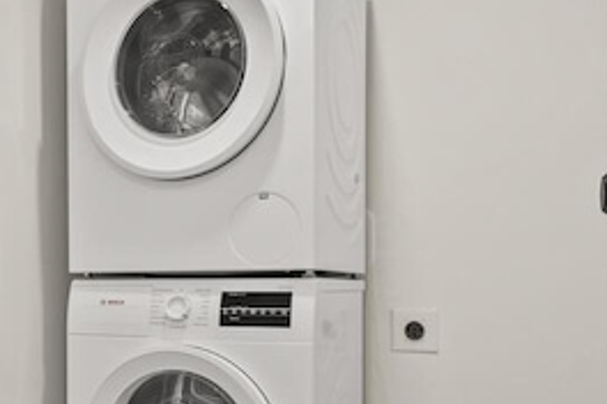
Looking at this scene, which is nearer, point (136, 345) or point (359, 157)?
point (136, 345)

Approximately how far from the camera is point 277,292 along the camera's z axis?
1349mm

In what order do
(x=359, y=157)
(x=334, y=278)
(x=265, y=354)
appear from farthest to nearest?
(x=359, y=157), (x=334, y=278), (x=265, y=354)

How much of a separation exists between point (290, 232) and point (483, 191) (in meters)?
0.77

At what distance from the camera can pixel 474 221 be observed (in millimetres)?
1940

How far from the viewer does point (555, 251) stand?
1.88m

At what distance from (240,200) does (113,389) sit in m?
0.51

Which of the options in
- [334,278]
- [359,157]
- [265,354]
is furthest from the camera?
[359,157]

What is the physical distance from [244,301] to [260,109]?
40 centimetres

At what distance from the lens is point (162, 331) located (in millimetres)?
1377

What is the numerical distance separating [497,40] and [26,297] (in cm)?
146

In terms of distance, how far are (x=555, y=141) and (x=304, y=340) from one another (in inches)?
39.3

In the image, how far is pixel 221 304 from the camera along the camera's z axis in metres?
1.36

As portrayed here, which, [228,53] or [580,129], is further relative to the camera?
[580,129]

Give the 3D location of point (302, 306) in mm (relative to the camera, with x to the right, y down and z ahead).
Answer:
(-7, 216, 1327)

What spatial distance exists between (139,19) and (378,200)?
0.86 m

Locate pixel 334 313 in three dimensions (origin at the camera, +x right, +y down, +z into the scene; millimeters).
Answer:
(64, 255, 1477)

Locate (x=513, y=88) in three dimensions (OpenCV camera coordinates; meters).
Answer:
(0.55, -0.29, 1.97)

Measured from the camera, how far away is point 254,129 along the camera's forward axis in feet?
4.58

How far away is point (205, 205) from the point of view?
4.69ft

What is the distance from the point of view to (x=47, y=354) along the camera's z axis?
1618mm

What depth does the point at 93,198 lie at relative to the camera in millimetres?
1513

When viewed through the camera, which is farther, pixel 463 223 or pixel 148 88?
pixel 463 223
